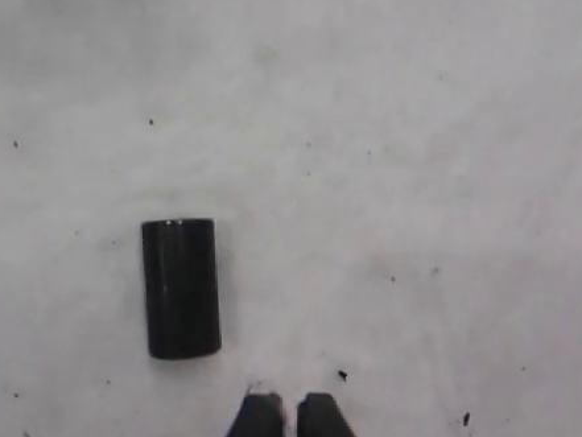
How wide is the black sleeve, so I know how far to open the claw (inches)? I'd say 0.7 inches.
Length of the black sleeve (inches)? About 1.4 inches.
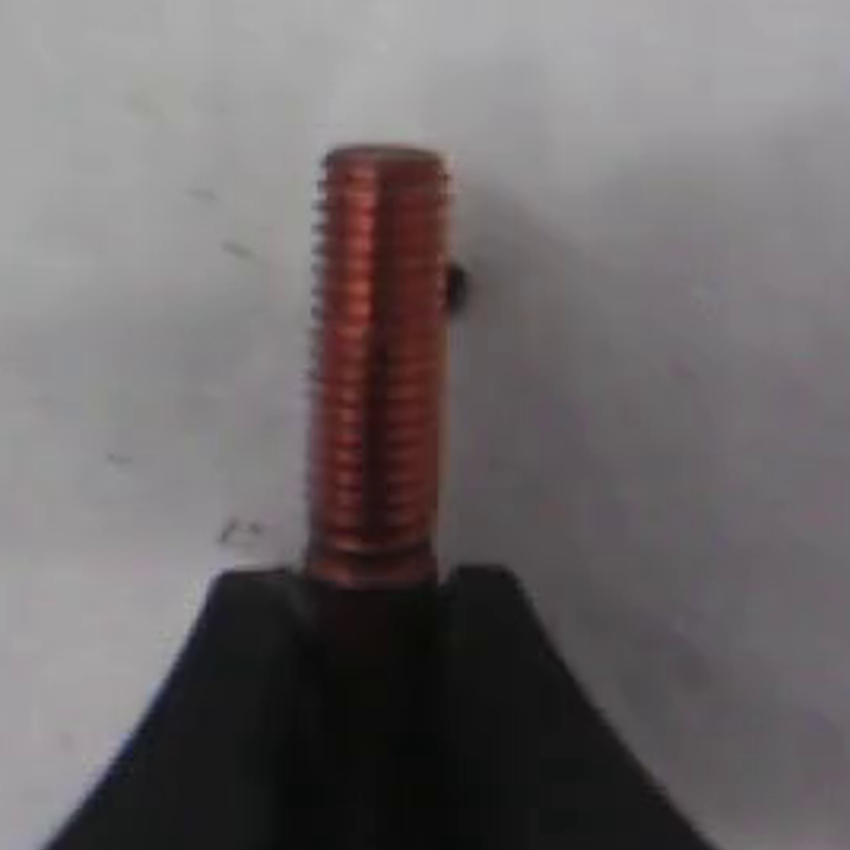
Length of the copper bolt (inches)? About 1.1 inches.
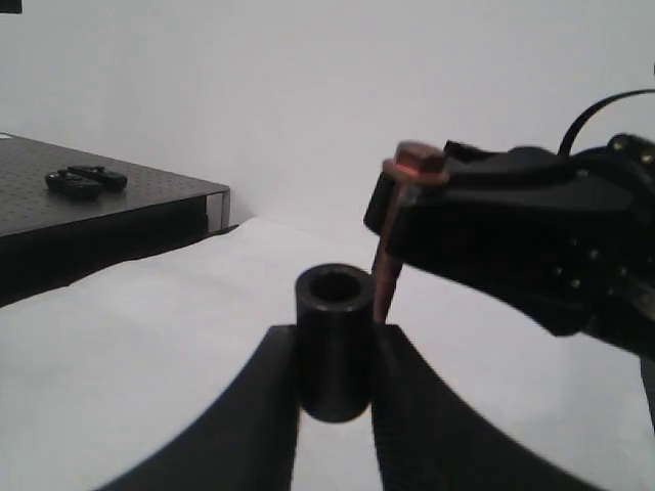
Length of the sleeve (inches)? About 1.4 inches.
